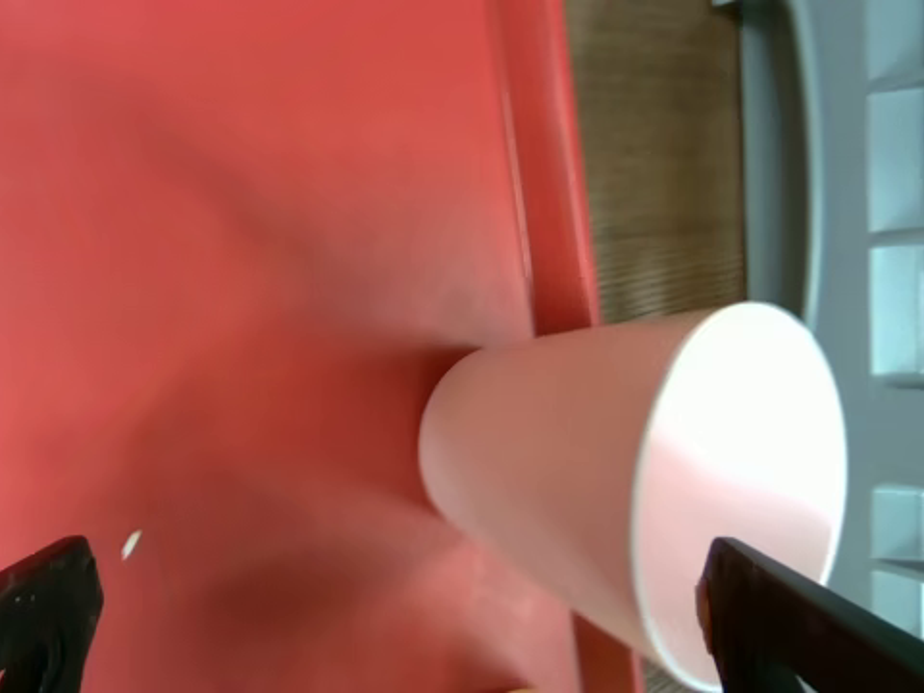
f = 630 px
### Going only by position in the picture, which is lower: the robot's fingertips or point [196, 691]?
point [196, 691]

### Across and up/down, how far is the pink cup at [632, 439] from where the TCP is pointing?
40 millimeters to the right, then 10 millimeters up

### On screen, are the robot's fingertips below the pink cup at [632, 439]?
yes

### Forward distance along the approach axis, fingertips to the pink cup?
around 19 millimeters

